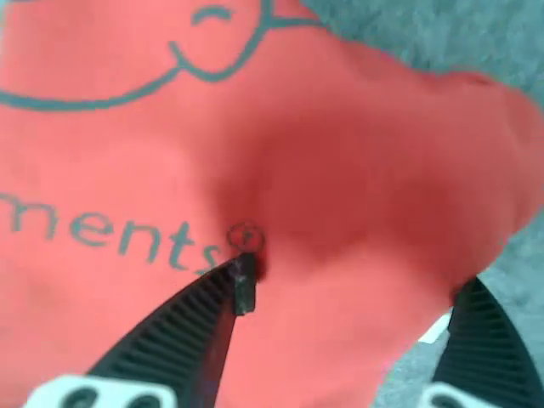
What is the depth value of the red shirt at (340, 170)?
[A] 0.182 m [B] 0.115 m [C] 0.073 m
B
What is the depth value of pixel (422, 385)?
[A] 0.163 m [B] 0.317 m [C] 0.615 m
A
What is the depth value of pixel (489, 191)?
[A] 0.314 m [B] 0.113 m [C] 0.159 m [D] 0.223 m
B
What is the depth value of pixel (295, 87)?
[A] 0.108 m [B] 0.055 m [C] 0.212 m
A
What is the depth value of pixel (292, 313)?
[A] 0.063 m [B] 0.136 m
B
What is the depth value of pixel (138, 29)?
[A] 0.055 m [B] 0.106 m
B
